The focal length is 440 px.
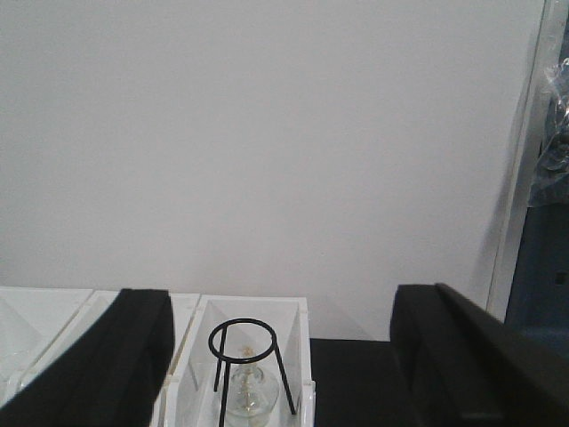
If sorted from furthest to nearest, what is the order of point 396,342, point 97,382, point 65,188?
point 65,188 > point 396,342 > point 97,382

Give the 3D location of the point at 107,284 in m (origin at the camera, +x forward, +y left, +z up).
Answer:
(0.730, 0.291, -0.138)

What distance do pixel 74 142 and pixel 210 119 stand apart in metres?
0.208

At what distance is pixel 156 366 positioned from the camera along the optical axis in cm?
9.9

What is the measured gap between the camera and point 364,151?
2.106 feet

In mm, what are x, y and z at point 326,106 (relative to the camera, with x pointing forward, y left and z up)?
(625, -60, 134)

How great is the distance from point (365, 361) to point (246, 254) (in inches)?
9.85

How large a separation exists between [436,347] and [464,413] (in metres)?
0.018

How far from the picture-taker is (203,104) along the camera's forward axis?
63.3cm

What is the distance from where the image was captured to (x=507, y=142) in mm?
627

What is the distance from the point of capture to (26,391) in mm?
74

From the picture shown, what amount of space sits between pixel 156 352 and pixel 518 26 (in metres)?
0.643

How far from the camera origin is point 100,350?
0.084 m

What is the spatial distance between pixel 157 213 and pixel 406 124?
39.7 centimetres

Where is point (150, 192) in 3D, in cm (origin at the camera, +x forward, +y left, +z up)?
(67.8, 20.5, 1.2)

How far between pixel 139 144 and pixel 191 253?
0.615 ft

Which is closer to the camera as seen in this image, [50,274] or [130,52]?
[130,52]

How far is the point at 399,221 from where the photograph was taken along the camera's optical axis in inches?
26.44

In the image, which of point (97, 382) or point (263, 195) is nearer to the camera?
point (97, 382)

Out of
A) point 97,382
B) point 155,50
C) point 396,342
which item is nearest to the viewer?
point 97,382

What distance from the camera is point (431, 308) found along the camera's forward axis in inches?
4.02

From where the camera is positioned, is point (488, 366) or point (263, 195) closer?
point (488, 366)

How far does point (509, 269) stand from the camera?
66.1 centimetres
